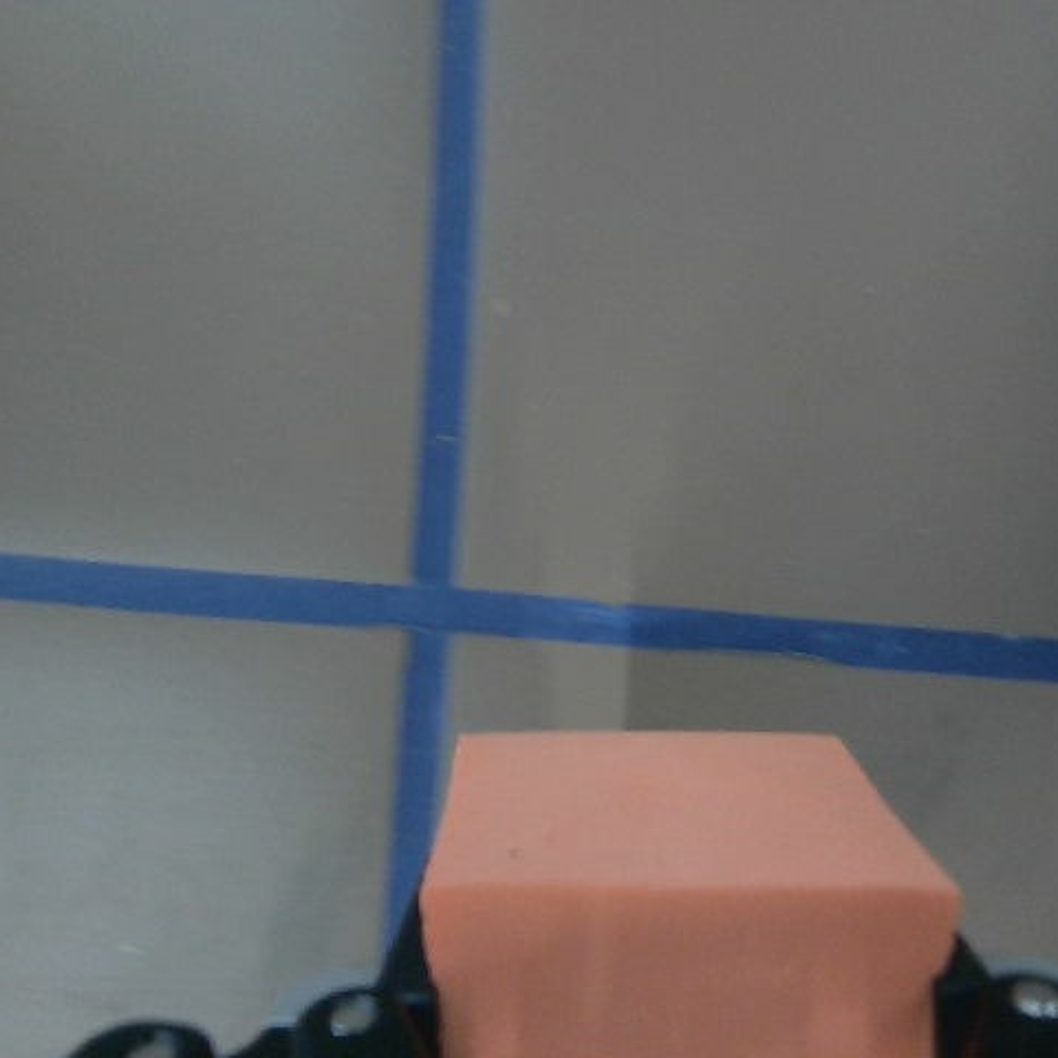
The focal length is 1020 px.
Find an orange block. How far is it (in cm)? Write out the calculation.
Location: (638, 893)
Edges: (422, 894), (957, 894)
Size in pixels = 957 - 422 = 535 px
True size ≈ 6.4 cm
Depth = focal length × true size / size in pixels = 1020 × 6.4 / 535 = 12.2 cm
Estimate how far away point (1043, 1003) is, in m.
0.11
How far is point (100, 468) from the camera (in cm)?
22.3
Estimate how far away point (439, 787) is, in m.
0.23
